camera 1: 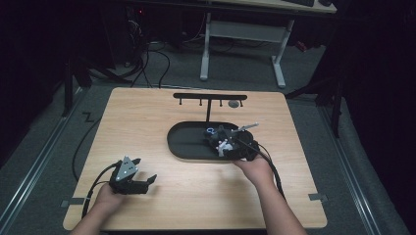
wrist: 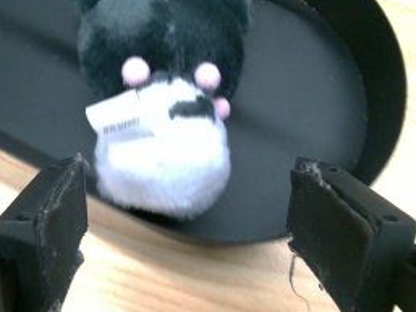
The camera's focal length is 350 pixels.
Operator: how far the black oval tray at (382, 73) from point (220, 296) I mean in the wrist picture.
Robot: 0.129m.
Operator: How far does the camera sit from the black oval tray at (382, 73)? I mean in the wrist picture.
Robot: 0.180m.
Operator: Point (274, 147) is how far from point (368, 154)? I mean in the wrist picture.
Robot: 0.042m.
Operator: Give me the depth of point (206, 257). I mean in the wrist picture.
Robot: 0.161m.
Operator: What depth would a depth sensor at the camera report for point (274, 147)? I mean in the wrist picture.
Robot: 0.179m.
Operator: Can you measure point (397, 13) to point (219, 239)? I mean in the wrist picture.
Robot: 0.163m.
